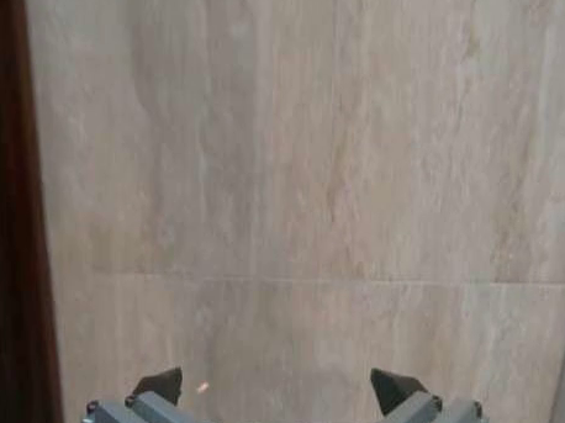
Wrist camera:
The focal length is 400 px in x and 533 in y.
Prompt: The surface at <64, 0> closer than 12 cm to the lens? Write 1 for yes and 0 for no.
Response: 0

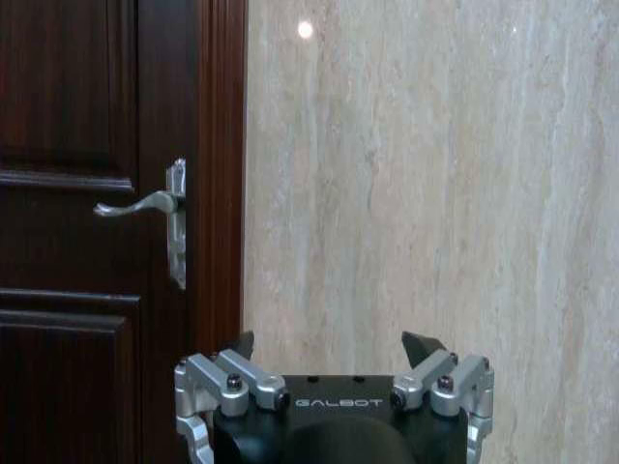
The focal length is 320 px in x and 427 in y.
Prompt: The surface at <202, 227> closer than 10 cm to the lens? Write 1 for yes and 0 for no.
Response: 0

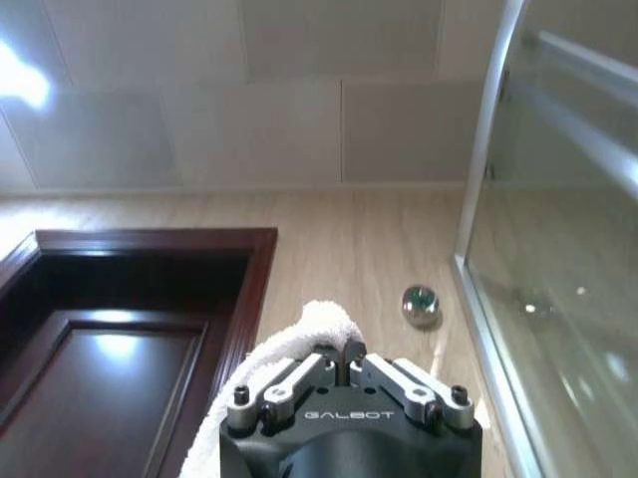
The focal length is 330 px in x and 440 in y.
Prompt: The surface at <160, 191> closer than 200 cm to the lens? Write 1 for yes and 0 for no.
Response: 1

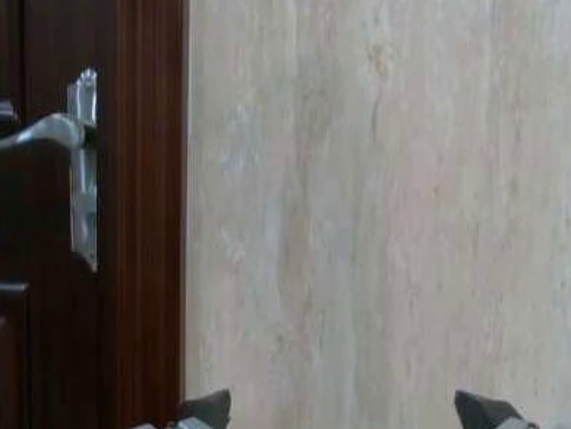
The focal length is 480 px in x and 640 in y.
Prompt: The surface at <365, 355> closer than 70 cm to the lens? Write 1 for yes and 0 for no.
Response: 1

